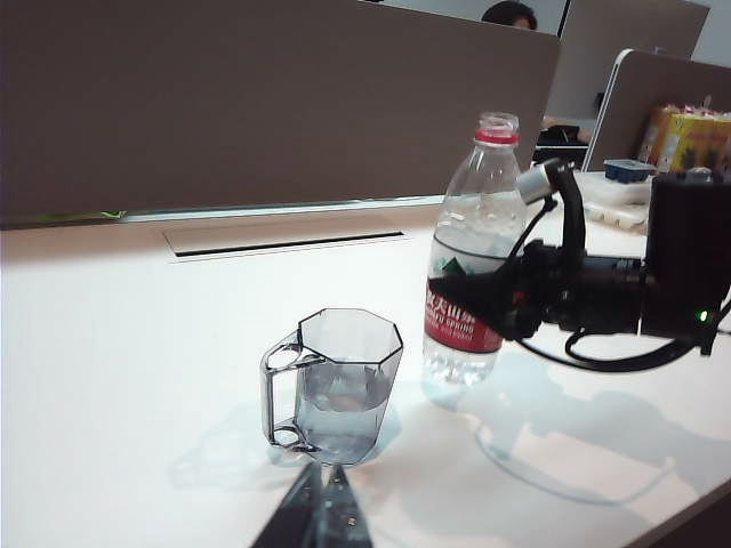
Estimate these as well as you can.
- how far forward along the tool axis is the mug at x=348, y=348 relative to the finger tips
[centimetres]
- 27.6 centimetres.
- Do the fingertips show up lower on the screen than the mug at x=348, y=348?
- Yes.
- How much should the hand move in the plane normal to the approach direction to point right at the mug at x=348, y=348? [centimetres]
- Left: 1.5 centimetres and down: 17.8 centimetres.
